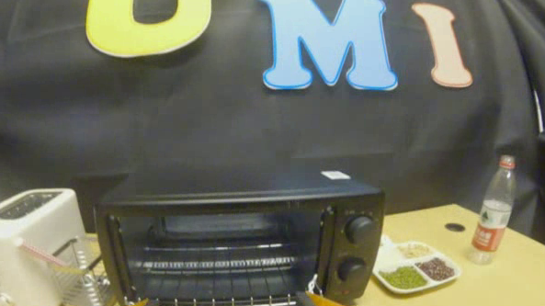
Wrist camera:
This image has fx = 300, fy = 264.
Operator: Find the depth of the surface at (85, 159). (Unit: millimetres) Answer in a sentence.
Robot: Looking through the camera, the surface at (85, 159) is about 583 mm away.
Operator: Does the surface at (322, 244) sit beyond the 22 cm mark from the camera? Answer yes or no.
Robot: yes
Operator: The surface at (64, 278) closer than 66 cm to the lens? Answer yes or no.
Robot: yes
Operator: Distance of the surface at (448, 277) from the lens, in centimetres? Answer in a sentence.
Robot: Along the camera's viewing axis, the surface at (448, 277) is 41.1 cm out.
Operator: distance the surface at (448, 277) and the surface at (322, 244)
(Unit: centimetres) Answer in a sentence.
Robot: A string stretched from the surface at (448, 277) to the surface at (322, 244) would measure 28.8 cm.
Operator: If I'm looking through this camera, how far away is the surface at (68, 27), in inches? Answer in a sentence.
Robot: The surface at (68, 27) has a depth from the camera of 20.8 in.
